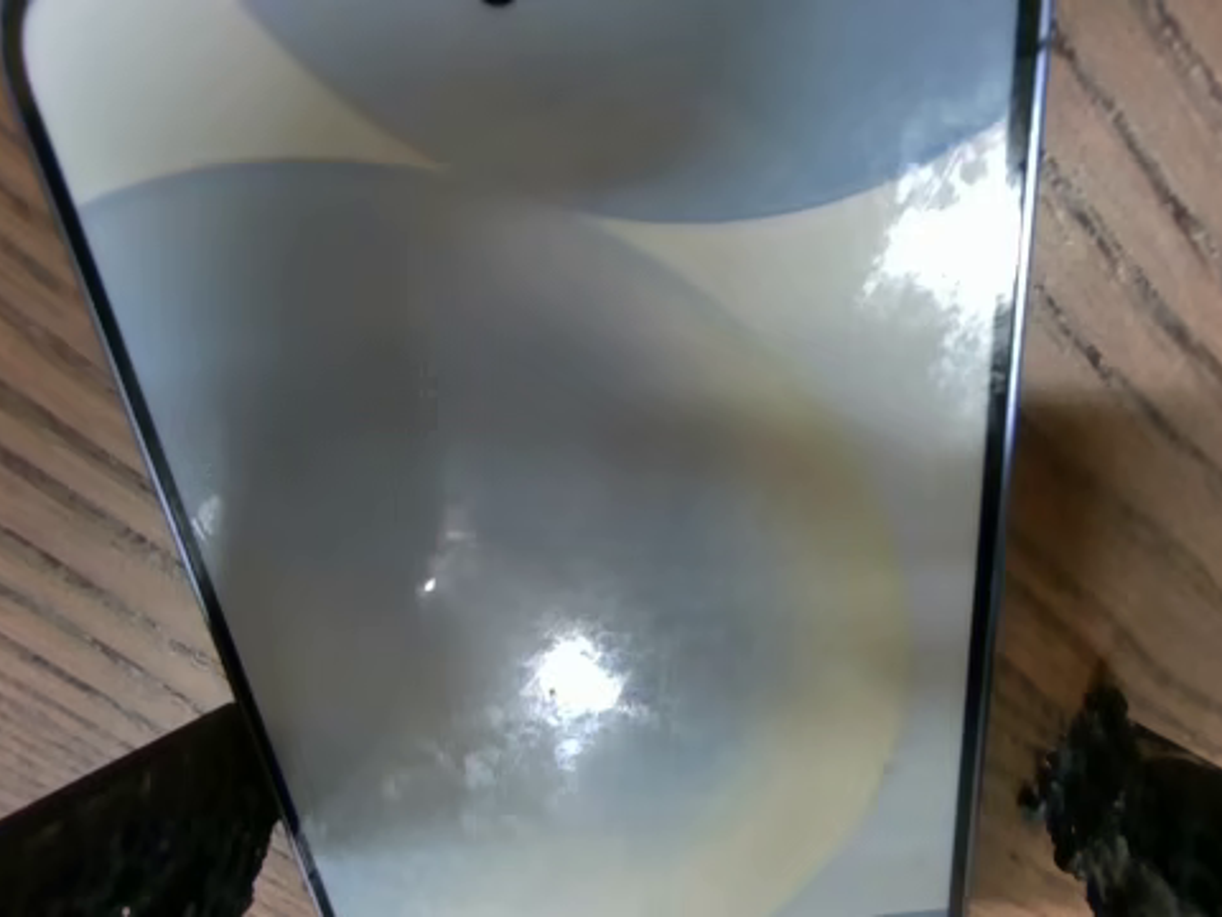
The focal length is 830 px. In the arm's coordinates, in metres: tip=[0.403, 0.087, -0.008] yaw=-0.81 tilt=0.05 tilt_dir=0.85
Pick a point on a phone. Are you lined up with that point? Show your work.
Phone: pixel (553, 266)
Going straight down, the gripper lands at: (674, 752)
Error right in the picture ≈ -0.011 m
Error up in the picture ≈ 0.057 m
Picture right, in the arm's axes = (cos(yaw), sin(yaw)) = (cos(-0.81), sin(-0.81)) = (0.689, -0.724)
Picture up, in the arm's axes = (-sin(yaw), cos(yaw)) = (0.724, 0.689)
Move = error right · picture right + error up · picture up = -0.011 · (0.689, -0.724) + 0.057 · (0.724, 0.689) = (0.034, 0.047) m
Goal = tip + move = (0.403, 0.087) + (0.034, 0.047) = (0.437, 0.134) m
Distance to move = √(0.034² + 0.047²) = 0.058 m
Lined up (within 0.02 m)? 0.058 ≥ 0.02, so no
